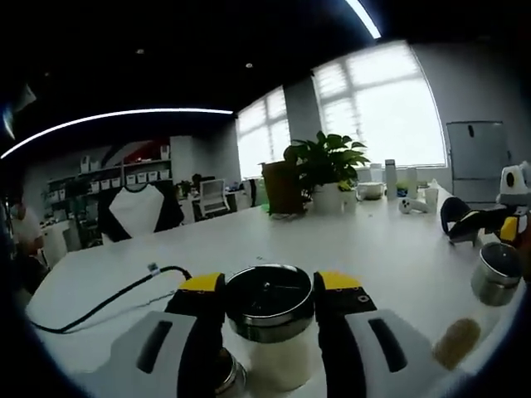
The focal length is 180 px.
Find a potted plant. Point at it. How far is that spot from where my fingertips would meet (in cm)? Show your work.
Where the fingertips would meet: pixel (268, 264), depth ≈ 12.4 cm
Potted plant: pixel (328, 166), depth ≈ 72.4 cm
Forward = object depth - fingertip depth = 72.4 - 12.4 = 60.0 cm
Right of the fingertips ≈ 24.9 cm
Down from the fingertips ≈ -18.4 cm
Total distance = sqrt(forward^2 + right^2 + down^2) = sqrt(60.0^2 + 24.9^2 + (-18.4)^2) = 67.5 cm
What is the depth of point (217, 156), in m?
4.835
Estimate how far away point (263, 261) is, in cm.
37.6
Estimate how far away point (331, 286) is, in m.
0.082
